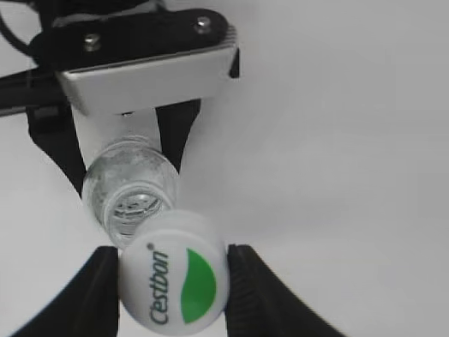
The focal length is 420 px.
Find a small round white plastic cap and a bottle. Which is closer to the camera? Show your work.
Small round white plastic cap: at (173, 266), depth ≈ 10.7 cm
Bottle: at (131, 180), depth ≈ 22.5 cm
Comparison: 10.7 < 22.5
Closer to the camera: small round white plastic cap
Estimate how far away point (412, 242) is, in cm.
38.4
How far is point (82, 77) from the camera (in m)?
0.16
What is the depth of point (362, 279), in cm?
38.2
